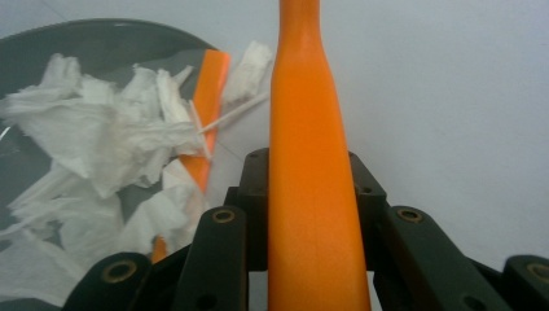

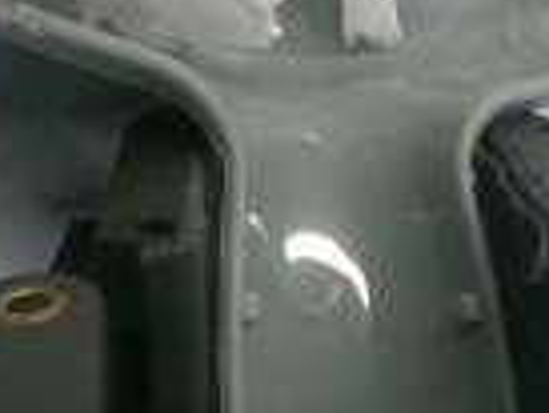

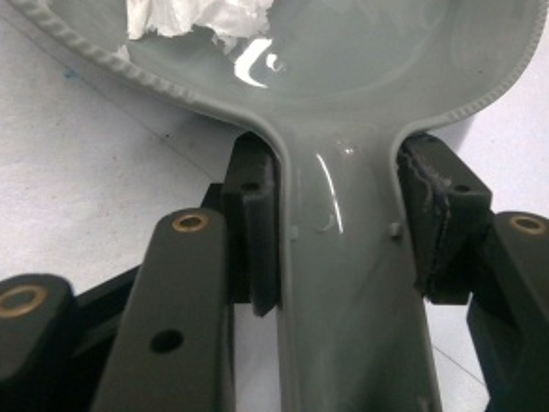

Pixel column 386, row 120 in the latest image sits 107 mm from the camera.
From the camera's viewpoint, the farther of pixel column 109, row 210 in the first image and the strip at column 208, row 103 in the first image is the strip at column 208, row 103 in the first image.
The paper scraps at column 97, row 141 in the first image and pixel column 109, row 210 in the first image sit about 45 mm from each other.
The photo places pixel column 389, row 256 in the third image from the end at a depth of 69 mm.
